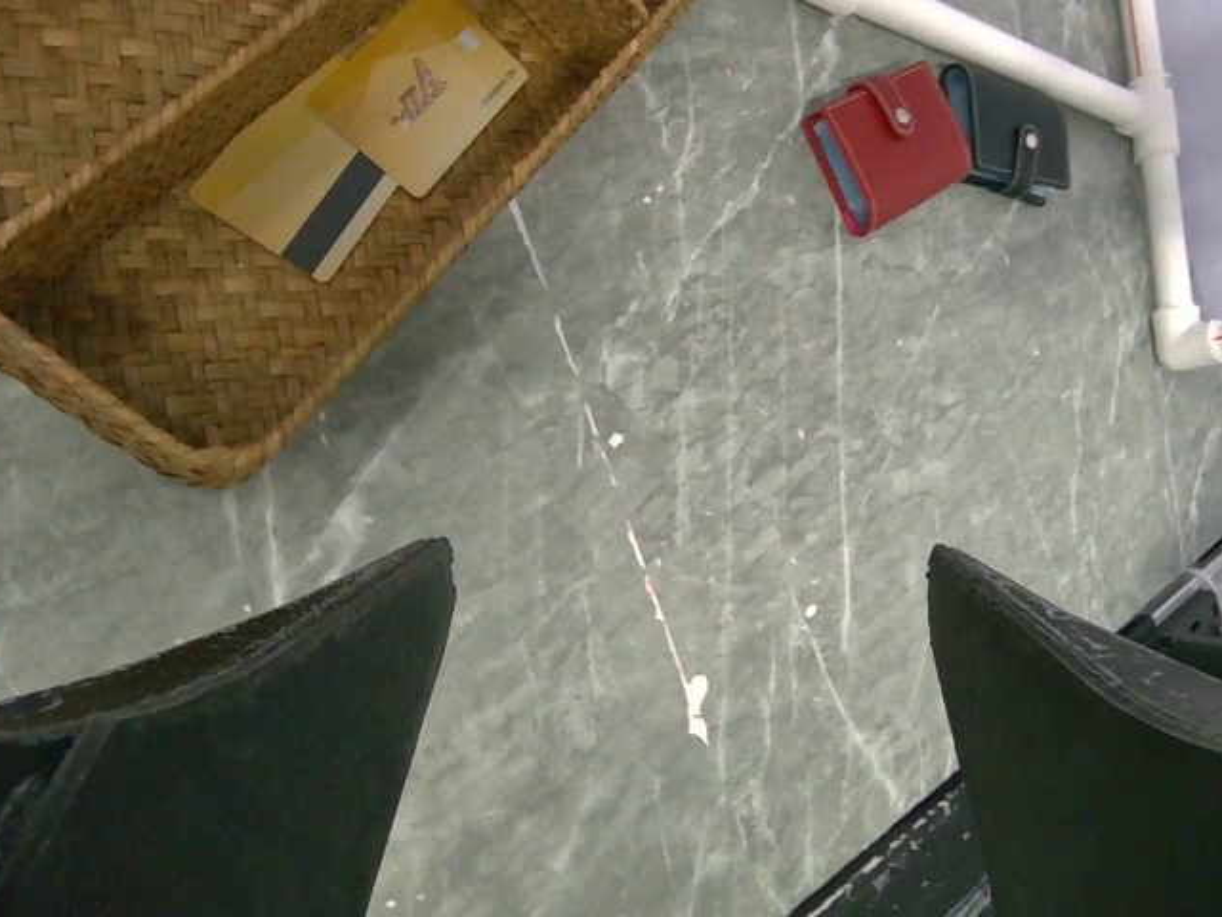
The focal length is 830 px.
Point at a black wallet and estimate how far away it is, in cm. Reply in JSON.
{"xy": [1011, 119], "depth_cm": 54.8}
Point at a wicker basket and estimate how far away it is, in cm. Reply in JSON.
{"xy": [105, 291], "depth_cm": 28.1}
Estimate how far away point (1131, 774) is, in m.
0.076
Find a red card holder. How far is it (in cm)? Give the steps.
Location: (886, 142)
Opposite edges: (857, 83), (917, 203)
Size in the image = √((917 - 857)² + (203 - 83)²) = 134 px
Physical size ≈ 7.6 cm
Depth = focal length × physical size / size in the image = 830 × 7.6 / 134 = 47.1 cm
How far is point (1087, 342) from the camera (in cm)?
61.1
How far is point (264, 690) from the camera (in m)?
0.089
